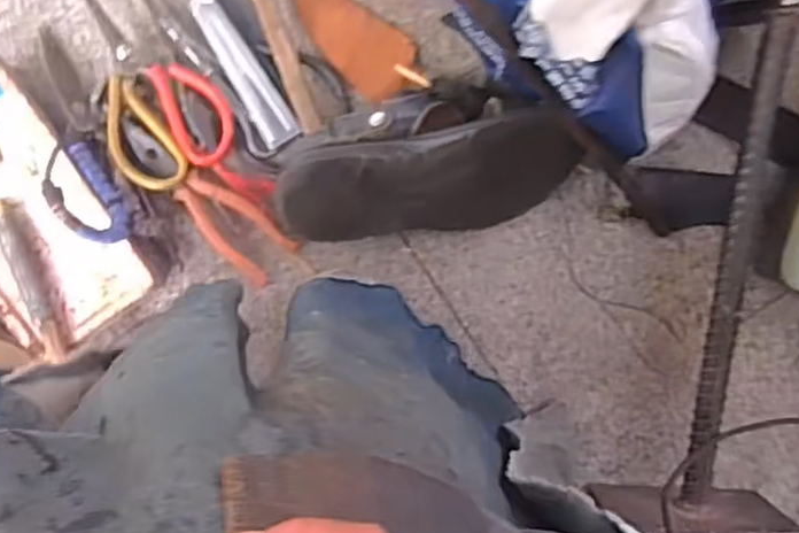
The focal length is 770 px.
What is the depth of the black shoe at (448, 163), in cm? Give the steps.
Edges: (275, 178), (583, 151)
Actual span across the view: about 25.3 cm
Span in pixels = sqrt((583 - 275)^2 + (178 - 151)^2) = 309 px
Depth = focal length * actual span / span in pixels = 770 * 25.3 / 309 = 63.0 cm
